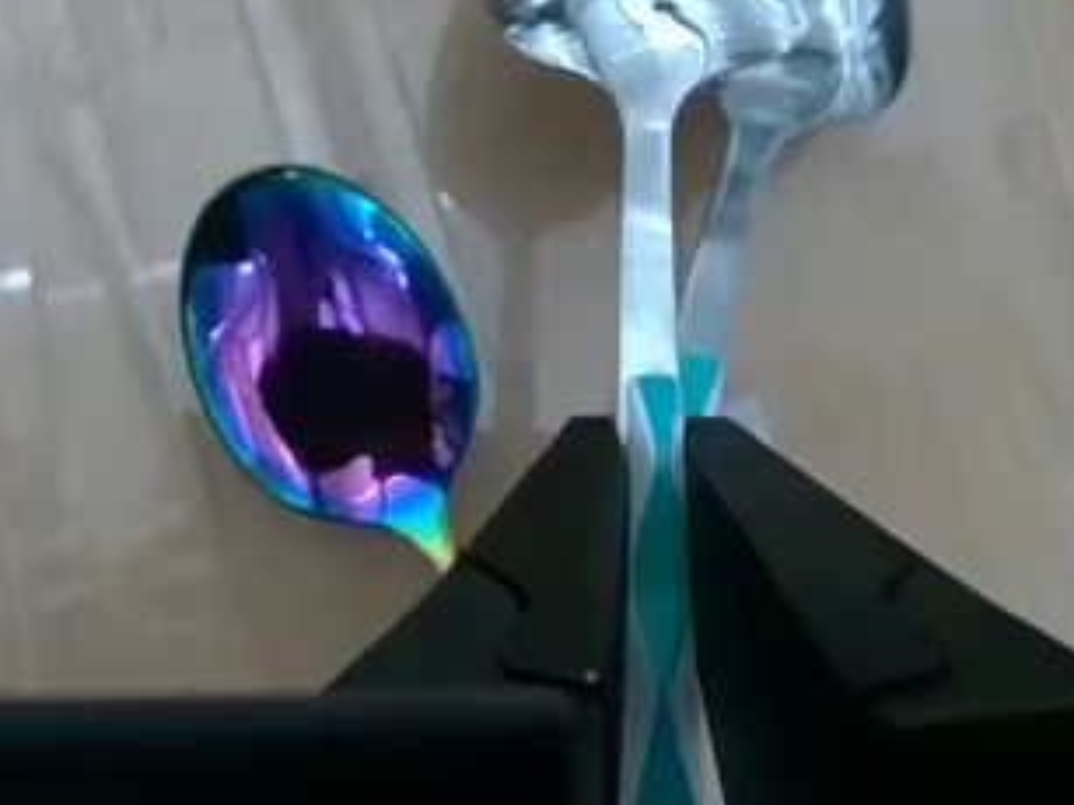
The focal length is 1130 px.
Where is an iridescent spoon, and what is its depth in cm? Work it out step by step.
Position in the image: (327, 330)
Edges: (301, 510), (354, 185)
Size in the image = sqrt((354 - 301)**2 + (510 - 185)**2) = 329 px
Physical size ~ 3.7 cm
Depth = focal length * physical size / size in the image = 1130 * 3.7 / 329 = 12.7 cm
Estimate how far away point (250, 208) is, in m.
0.126
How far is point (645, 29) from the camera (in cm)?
12.6
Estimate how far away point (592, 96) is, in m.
0.155
